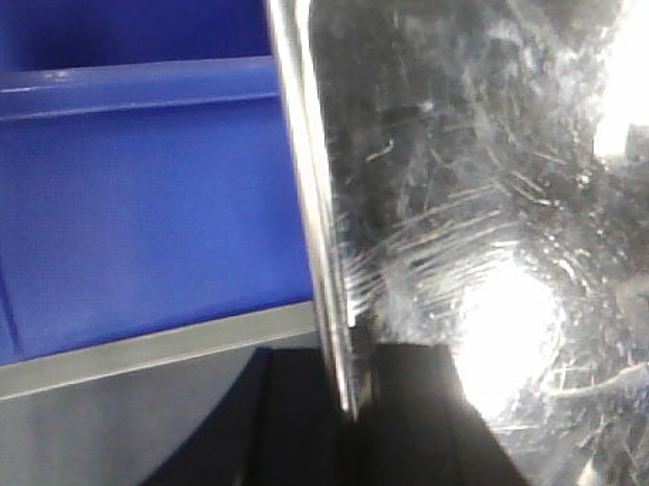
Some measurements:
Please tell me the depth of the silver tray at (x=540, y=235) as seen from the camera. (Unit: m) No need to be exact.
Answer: It's about 0.14 meters away.
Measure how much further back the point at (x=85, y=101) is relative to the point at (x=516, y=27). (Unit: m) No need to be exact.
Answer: It's 0.18 meters farther away.
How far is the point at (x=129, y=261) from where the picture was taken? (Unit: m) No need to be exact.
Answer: I'd say 0.39 meters.
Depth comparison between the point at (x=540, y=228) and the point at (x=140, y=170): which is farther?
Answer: The point at (x=140, y=170) is more distant.
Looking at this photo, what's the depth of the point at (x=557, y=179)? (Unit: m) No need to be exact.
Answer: Its depth is about 0.14 meters.
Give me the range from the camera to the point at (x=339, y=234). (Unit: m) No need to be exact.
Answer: The depth is 0.13 meters.
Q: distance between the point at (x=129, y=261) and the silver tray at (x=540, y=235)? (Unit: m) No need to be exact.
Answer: I get 0.29 meters.
